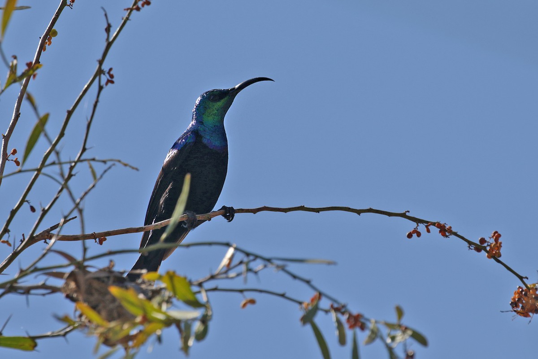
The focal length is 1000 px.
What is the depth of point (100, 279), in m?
0.446
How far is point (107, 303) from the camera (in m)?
0.442
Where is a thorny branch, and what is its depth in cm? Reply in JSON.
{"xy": [263, 209], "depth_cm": 56.2}
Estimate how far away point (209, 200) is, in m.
0.785
